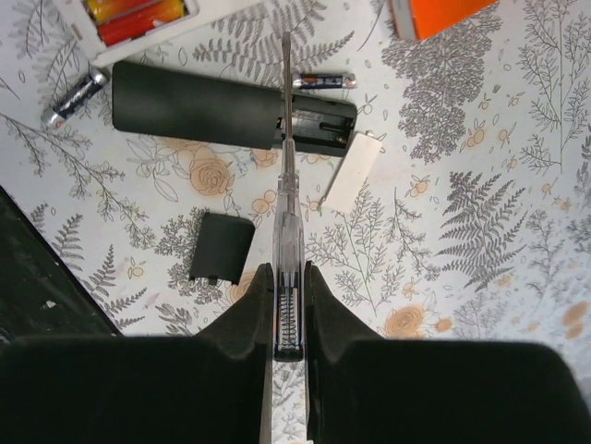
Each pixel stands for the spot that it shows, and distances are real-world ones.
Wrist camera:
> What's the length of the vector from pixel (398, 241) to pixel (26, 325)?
Roughly 0.299 meters.
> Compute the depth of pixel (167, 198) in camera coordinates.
0.245 meters, roughly.
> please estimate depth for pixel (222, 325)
0.085 meters.
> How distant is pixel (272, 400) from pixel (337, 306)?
Around 0.036 meters.
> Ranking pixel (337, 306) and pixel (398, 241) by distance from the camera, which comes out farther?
Pixel (398, 241) is the more distant one.
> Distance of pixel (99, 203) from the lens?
It's 0.233 meters away.
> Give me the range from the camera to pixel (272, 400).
About 0.067 meters.
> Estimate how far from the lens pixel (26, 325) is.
Pixel (26, 325) sits about 0.261 meters away.
